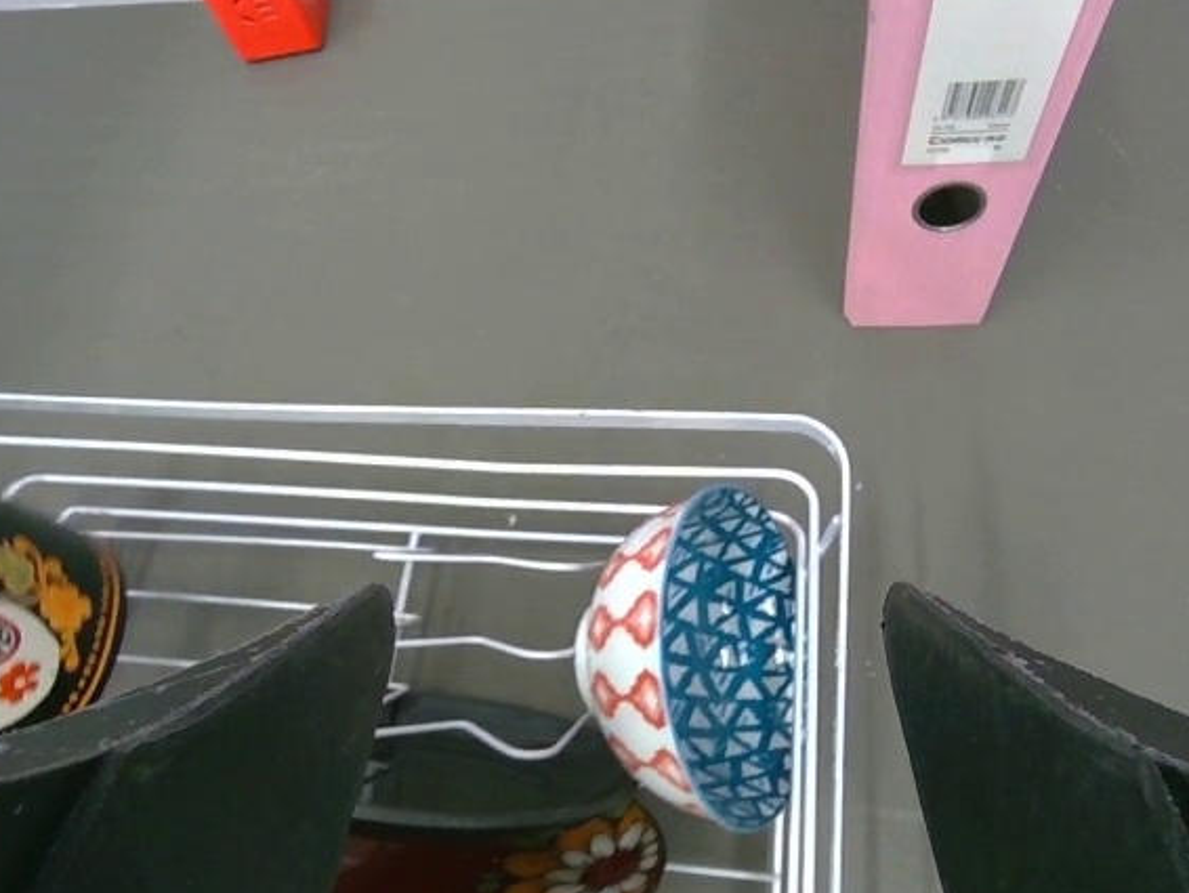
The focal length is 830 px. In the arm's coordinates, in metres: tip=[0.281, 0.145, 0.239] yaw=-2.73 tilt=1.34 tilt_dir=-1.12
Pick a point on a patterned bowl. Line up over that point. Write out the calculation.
Patterned bowl: at (721, 700)
Going straight down, the gripper lands at: (701, 741)
Error right in the picture ≈ 0.007 m
Error up in the picture ≈ 0.016 m
Picture right, in the arm's axes = (cos(yaw), sin(yaw)) = (cos(-2.73), sin(-2.73)) = (-0.916, -0.400)
Picture up, in the arm's axes = (-sin(yaw), cos(yaw)) = (0.400, -0.916)
Move = error right * picture right + error up * picture up = 0.007 * (-0.916, -0.400) + 0.016 * (0.400, -0.916) = (0.000, -0.017) m
Goal = tip + move = (0.281, 0.145) + (0.000, -0.017) = (0.281, 0.128) m
Distance to move = sqrt(0.000^2 + (-0.017)^2) = 0.017 m
Already lined up (within 0.02 m)? 0.017 < 0.02, so yes
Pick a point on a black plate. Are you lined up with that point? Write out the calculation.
Black plate: at (444, 795)
Going straight down, the gripper lands at: (701, 741)
Error right in the picture ≈ -0.074 m
Error up in the picture ≈ -0.021 m
Picture right, in the arm's axes = (cos(yaw), sin(yaw)) = (cos(-2.73), sin(-2.73)) = (-0.916, -0.400)
Picture up, in the arm's axes = (-sin(yaw), cos(yaw)) = (0.400, -0.916)
Move = error right * picture right + error up * picture up = -0.074 * (-0.916, -0.400) + (-0.021) * (0.400, -0.916) = (0.059, 0.049) m
Goal = tip + move = (0.281, 0.145) + (0.059, 0.049) = (0.340, 0.194) m
Distance to move = sqrt(0.059^2 + 0.049^2) = 0.077 m
Lined up (within 0.02 m)? 0.077 >= 0.02, so no
